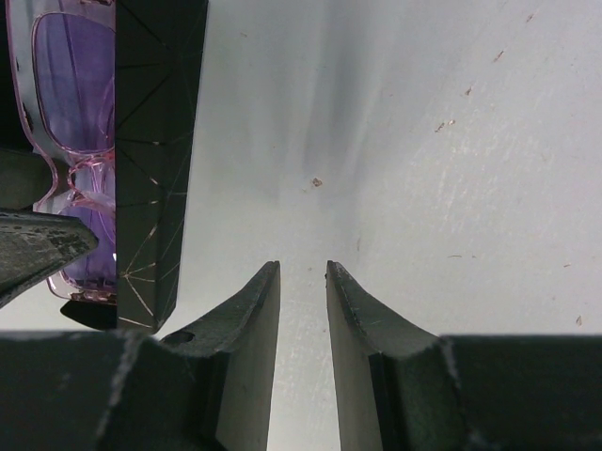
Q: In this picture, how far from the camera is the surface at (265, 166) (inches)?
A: 6.6 in
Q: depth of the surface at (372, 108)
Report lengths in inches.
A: 5.8 in
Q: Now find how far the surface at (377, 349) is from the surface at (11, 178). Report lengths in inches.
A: 6.5 in
